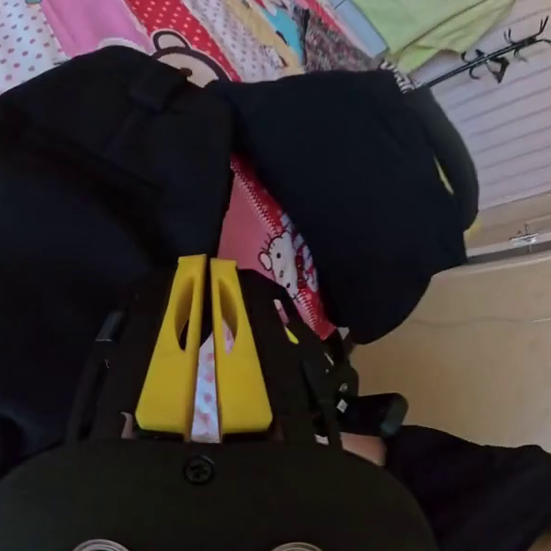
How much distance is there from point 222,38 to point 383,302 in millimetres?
480

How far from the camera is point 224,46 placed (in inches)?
12.64

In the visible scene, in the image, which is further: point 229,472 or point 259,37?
point 259,37

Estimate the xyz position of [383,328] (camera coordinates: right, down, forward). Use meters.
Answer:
(0.163, 0.077, 0.382)

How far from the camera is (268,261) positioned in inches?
12.39

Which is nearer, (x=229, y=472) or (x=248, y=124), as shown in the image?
(x=229, y=472)

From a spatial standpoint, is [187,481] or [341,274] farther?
[341,274]

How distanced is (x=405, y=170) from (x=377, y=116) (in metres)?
0.080

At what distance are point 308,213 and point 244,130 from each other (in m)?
0.131

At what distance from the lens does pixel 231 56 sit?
0.328 metres

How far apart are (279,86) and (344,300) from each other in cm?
29.4

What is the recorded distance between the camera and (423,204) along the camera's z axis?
34.0 centimetres

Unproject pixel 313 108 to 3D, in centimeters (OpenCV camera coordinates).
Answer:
(5.7, -20.5, 29.4)

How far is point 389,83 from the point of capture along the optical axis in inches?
13.09

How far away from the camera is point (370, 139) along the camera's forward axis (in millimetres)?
316

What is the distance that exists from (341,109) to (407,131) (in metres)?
0.114

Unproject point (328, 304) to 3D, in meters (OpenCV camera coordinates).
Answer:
(0.077, 0.042, 0.384)

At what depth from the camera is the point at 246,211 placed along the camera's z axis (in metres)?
0.300

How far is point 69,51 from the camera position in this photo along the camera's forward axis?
16.4 centimetres

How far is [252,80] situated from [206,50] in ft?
0.296

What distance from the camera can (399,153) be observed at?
328 millimetres
